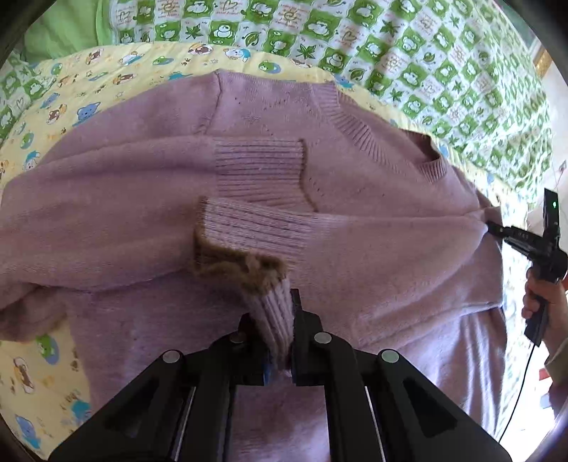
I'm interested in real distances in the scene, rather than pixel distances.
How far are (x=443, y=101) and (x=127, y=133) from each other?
0.465m

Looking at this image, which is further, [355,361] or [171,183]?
[171,183]

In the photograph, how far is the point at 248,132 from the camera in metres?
0.156

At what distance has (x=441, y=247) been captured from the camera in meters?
0.174

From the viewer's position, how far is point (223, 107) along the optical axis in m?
0.153

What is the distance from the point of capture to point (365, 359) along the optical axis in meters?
0.070

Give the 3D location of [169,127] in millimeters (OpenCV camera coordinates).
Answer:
(-86, -86, 138)

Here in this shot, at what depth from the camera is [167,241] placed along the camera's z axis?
0.117 m

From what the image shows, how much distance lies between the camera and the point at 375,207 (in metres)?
0.175

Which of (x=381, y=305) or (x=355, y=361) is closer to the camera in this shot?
(x=355, y=361)

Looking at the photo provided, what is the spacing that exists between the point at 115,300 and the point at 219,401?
0.339ft

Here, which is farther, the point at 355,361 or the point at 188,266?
the point at 188,266

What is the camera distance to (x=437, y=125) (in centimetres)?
30.4

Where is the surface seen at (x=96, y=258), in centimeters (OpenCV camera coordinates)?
(-11.5, 1.3, 10.0)

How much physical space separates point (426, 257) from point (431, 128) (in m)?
0.319

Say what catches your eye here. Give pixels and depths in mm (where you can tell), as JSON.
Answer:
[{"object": "yellow bear-print blanket", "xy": [43, 377]}, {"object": "purple knit sweater", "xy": [355, 270], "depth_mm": 150}]

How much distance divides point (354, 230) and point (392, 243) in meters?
0.039

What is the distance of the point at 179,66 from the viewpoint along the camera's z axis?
18.2 centimetres
